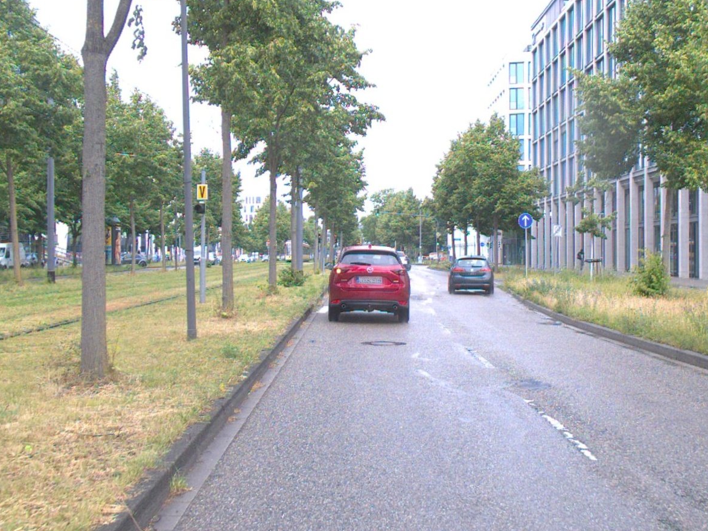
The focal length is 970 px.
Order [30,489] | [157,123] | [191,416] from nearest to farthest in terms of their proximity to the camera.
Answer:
[30,489] < [191,416] < [157,123]

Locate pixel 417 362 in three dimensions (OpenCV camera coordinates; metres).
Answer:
(0.92, 1.33, 13.90)

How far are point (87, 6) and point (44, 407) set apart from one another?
368cm

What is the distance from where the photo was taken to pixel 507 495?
20.7 feet

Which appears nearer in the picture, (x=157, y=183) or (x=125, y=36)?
(x=125, y=36)

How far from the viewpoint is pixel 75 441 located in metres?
7.15

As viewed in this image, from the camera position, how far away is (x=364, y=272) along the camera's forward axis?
68.3ft

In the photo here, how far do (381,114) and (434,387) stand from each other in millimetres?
20073

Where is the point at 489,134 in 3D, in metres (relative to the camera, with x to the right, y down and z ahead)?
(9.63, -8.90, 69.07)

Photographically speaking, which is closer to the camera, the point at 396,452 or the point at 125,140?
the point at 396,452

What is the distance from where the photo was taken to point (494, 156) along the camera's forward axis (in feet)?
222

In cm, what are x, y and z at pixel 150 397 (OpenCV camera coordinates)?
(-189, 117, 916)

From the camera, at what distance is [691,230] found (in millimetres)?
65474

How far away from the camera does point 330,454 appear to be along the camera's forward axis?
24.7 feet

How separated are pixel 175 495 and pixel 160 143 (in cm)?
5458

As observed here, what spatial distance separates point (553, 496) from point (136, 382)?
5083mm

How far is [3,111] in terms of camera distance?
3625 cm

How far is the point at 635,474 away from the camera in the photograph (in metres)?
6.88

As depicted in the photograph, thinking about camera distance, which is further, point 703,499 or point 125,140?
point 125,140

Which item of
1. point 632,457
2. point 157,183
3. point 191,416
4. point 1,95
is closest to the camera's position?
point 632,457

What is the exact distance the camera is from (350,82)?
2969cm

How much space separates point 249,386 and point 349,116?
65.8 feet

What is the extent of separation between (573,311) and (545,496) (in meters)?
17.4
